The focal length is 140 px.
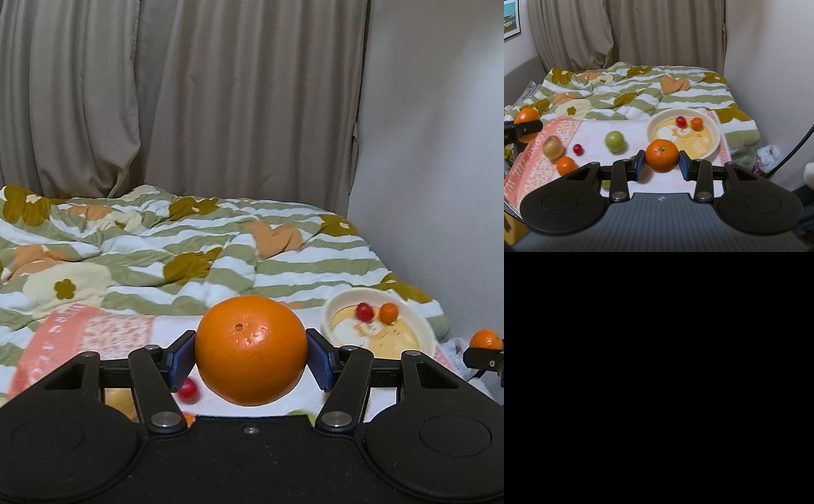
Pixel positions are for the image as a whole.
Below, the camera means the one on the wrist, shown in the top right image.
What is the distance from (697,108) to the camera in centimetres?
73.9

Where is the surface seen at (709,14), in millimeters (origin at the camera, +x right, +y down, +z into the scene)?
(465, -1014, 1067)

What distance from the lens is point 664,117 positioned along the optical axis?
44.7cm

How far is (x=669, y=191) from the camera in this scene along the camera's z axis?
284 millimetres

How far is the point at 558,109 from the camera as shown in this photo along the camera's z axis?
81.5 cm

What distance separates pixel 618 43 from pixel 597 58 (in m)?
0.28

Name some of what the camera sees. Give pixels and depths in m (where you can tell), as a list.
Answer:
- green apple [614, 141]: 0.353 m
- tiny orange fruit [697, 123]: 0.405 m
- cherry tomato [578, 149]: 0.357 m
- yellowish apple [553, 149]: 0.319 m
- striped flowered quilt [640, 93]
- black cable [794, 149]

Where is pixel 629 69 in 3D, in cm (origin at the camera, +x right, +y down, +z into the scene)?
(-29.6, -46.5, 128.1)

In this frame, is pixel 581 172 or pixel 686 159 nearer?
pixel 581 172

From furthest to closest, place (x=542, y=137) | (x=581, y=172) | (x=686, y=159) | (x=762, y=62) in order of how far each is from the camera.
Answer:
(x=762, y=62) > (x=542, y=137) > (x=686, y=159) > (x=581, y=172)

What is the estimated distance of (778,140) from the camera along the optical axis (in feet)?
1.91

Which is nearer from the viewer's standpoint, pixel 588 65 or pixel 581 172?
pixel 581 172

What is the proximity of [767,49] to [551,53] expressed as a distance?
2.07 metres

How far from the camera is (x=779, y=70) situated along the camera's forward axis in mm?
538

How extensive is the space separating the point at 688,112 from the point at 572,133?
0.40 meters

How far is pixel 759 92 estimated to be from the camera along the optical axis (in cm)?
77.2

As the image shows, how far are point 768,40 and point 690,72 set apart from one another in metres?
0.75

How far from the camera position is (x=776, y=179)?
0.55 meters
